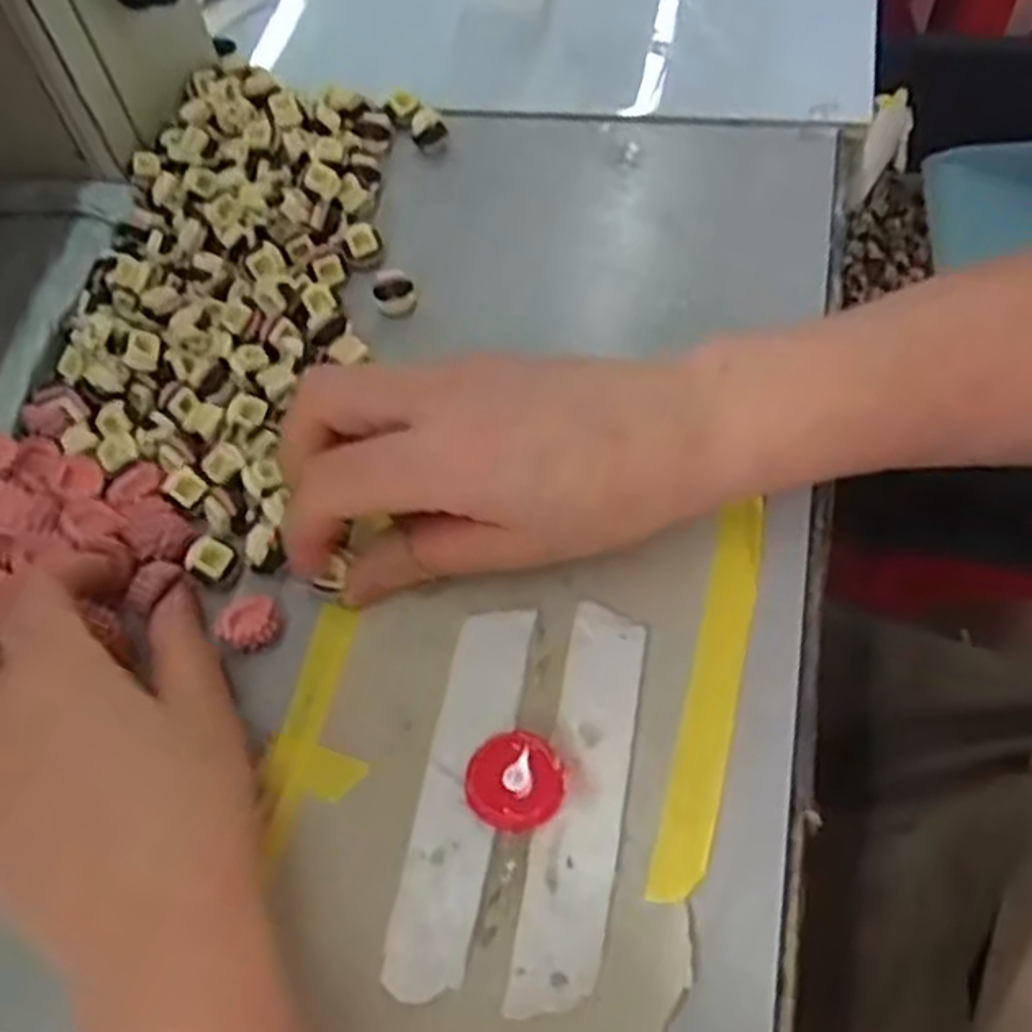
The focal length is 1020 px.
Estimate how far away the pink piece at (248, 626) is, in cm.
33.3
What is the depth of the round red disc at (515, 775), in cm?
29.3
